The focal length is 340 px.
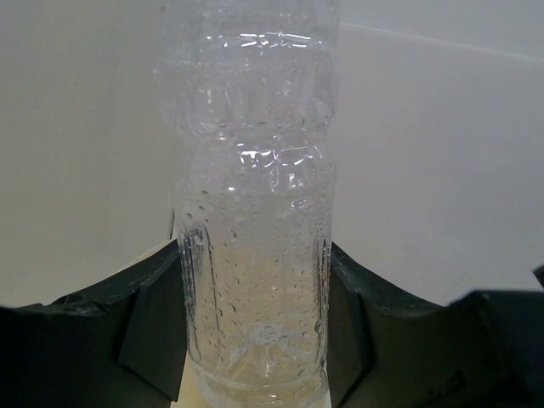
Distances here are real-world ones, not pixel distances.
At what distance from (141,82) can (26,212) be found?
22.5 cm

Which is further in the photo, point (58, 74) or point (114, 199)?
point (114, 199)

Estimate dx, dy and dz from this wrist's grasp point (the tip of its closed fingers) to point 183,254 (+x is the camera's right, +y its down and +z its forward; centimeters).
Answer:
(-2.5, 0.0, -3.2)

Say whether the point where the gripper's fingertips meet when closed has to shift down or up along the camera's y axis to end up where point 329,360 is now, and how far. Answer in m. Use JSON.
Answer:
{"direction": "down", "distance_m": 0.036}

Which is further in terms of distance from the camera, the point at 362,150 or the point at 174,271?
the point at 362,150

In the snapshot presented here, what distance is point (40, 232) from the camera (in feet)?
1.359

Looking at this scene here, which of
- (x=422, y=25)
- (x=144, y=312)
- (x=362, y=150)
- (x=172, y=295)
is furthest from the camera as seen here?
(x=362, y=150)

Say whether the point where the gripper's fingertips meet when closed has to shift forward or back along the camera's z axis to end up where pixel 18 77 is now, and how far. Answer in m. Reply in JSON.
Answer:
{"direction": "forward", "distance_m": 0.180}

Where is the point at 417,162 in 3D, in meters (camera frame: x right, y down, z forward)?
(0.197, -0.060, 0.450)

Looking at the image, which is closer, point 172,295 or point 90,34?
point 172,295

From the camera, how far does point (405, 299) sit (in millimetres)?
79

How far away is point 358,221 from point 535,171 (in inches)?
8.84

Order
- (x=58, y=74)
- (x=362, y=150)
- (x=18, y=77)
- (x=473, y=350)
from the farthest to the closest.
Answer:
(x=362, y=150)
(x=58, y=74)
(x=18, y=77)
(x=473, y=350)

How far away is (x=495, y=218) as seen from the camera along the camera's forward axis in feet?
1.394

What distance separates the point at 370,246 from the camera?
50.5 cm

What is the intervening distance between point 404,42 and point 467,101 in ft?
0.354

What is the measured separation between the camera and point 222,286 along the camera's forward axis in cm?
10.3

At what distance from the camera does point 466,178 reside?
428 mm

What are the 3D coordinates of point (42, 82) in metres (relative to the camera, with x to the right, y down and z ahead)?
(-0.243, -0.133, 0.351)

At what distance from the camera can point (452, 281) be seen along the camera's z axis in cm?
46.5

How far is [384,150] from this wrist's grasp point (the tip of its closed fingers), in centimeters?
36.9

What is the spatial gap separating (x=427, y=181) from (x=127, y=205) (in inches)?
17.76

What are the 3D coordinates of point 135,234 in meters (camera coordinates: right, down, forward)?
(-0.237, 0.047, 0.578)

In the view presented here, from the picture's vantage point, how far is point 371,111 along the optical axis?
1.514ft

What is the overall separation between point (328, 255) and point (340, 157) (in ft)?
1.299

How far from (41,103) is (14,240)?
163 millimetres

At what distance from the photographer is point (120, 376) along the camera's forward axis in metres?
0.072
